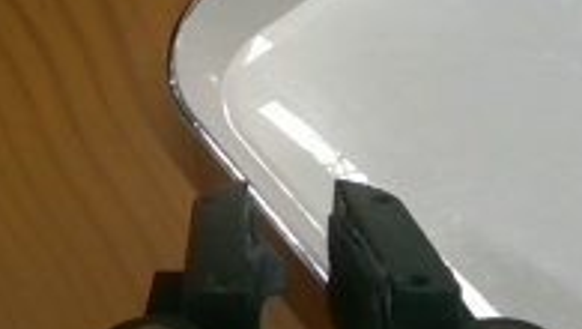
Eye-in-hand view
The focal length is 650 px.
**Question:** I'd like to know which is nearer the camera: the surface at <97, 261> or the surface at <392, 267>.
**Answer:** the surface at <392, 267>

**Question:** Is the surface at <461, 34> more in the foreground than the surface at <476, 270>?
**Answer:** no

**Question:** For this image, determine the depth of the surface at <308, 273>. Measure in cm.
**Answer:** 13.1 cm

